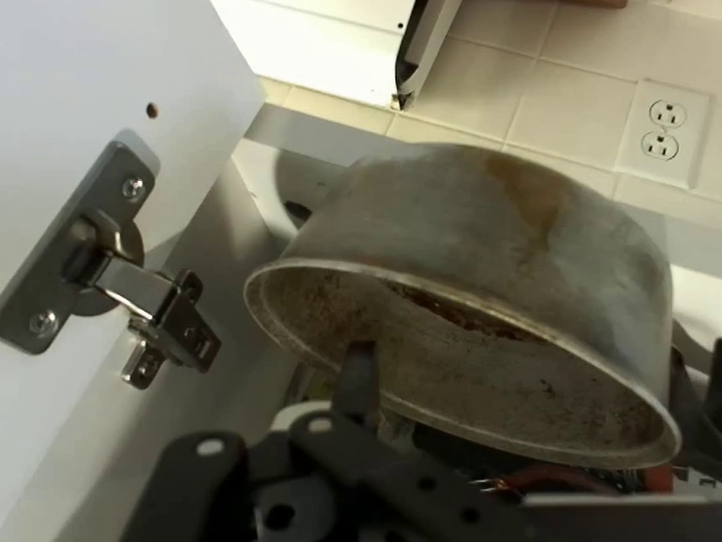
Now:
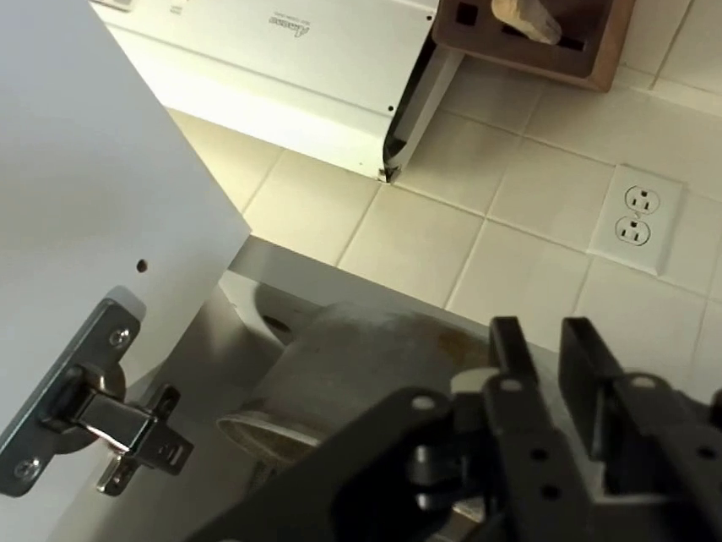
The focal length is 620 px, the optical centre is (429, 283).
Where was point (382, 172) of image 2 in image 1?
[395, 98]
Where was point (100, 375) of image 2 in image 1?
[114, 232]
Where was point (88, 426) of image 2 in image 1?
[106, 290]
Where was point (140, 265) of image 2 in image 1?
[150, 110]
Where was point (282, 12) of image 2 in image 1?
out of view
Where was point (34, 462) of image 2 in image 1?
[49, 316]
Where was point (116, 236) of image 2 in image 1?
[120, 67]
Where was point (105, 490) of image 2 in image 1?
[130, 380]
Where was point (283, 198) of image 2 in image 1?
hidden
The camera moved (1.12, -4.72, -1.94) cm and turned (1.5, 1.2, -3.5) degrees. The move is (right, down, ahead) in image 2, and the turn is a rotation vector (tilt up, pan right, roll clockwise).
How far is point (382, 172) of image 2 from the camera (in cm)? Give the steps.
Same point in image 1: (395, 98)
Lens distortion: small
Without the rotation = (395, 98) rotated by (-1.5, -1.2, 3.5) degrees = (393, 113)
Parallax in y = 113 - 172 = -59 px
Pixels from centre = 113 - 283 = -170 px
Depth = (focal length × move down - pixels from centre × move ahead) / parallax = (620 × (-4.72) - (-170) × (-1.94)) / (-59) = (-2926.4 - 329.8) / (-59) = -3256.2 / (-59) = 55.2 cm
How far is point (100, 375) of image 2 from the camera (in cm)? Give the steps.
Same point in image 1: (114, 232)
Lens distortion: small
Without the rotation = (114, 232) rotated by (-1.5, -1.2, 3.5) degrees = (101, 228)
Parallax in y = 228 - 375 = -147 px
Pixels from centre = 228 - 283 = -55 px
Depth = (focal length × move down - pixels from centre × move ahead) / parallax = (620 × (-4.72) - (-55) × (-1.94)) / (-147) = (-2926.4 - 106.7) / (-147) = -3033.1 / (-147) = 20.6 cm
